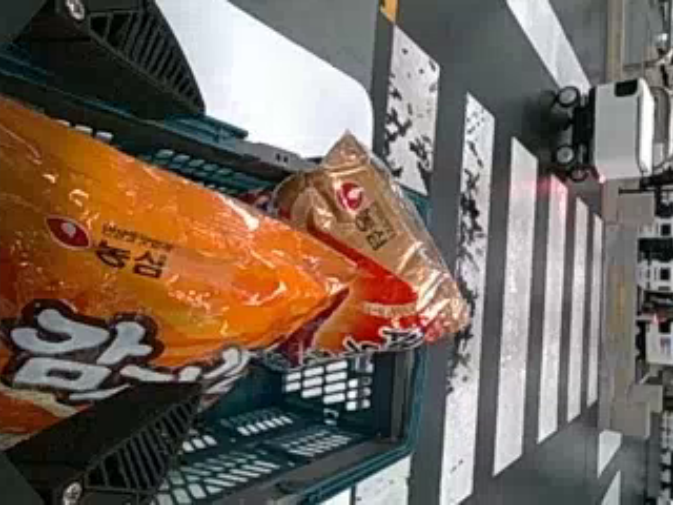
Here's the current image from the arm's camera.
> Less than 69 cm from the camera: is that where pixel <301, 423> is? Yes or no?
Yes
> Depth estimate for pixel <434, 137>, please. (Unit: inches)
86.1 in
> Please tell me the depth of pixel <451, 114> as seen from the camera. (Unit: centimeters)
231.0 cm
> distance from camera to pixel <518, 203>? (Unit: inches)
121.7 in
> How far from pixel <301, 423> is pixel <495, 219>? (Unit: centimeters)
263.1 cm
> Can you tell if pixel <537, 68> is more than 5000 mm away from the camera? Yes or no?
No
